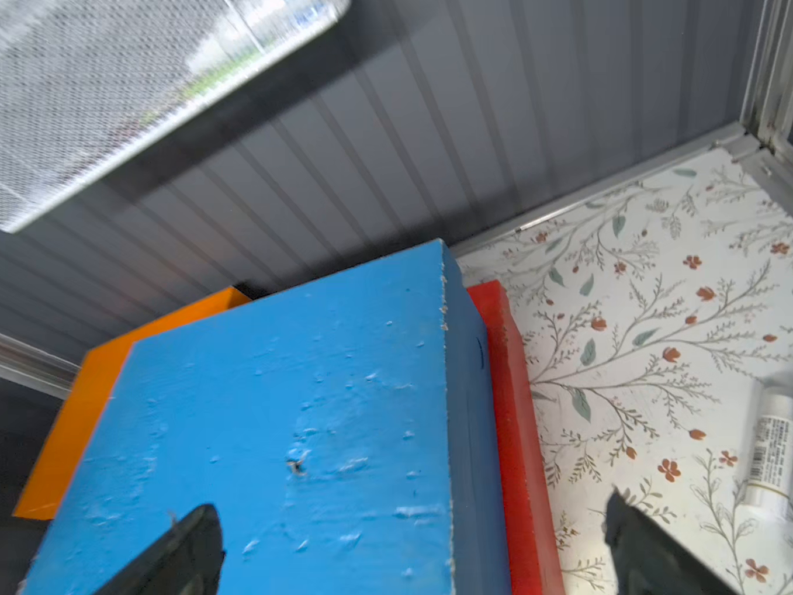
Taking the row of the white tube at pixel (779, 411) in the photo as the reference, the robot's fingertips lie below it.
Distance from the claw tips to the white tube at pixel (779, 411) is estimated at 36.7 cm.
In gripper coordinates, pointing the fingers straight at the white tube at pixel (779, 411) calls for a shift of 28.9 cm right and 12.7 cm down.
